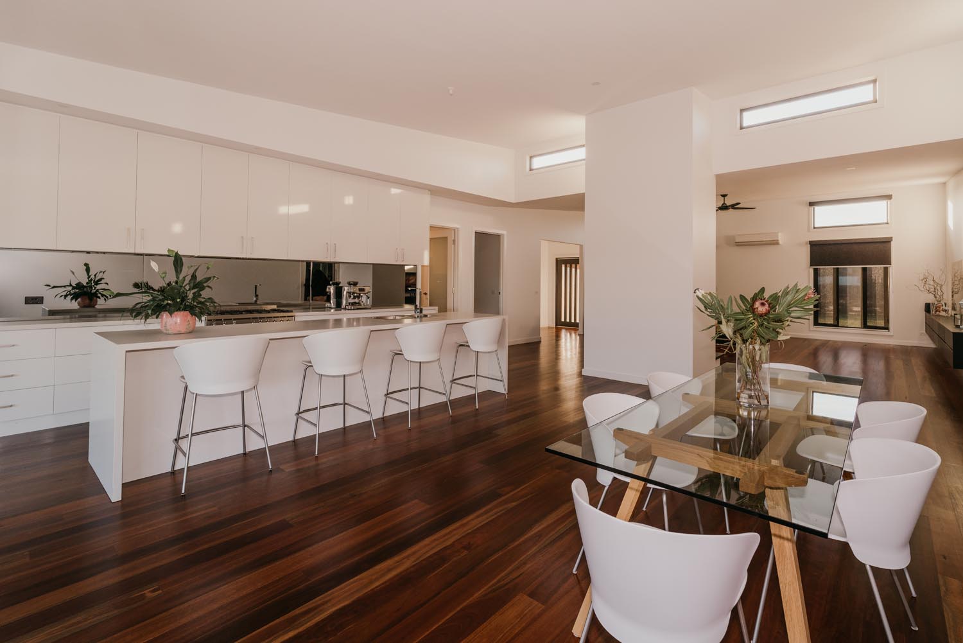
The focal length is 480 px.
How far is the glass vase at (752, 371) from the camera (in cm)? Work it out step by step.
Edge pixels: (752, 343), (752, 408)
Physical span ≈ 30.7 cm
Apparent span = 408 - 343 = 65 px
Distance from the camera = focal length × physical span / apparent span = 480 × 30.7 / 65 = 226.7 cm
